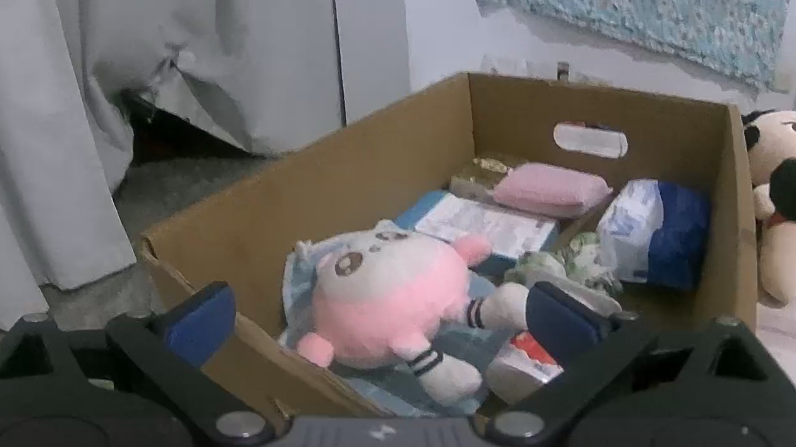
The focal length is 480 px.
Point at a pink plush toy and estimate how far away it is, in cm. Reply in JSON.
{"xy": [385, 292], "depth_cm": 22.7}
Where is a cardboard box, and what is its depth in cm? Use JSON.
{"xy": [357, 177], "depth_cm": 34.9}
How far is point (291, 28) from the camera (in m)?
1.493
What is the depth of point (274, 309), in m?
0.304
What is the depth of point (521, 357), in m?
0.215
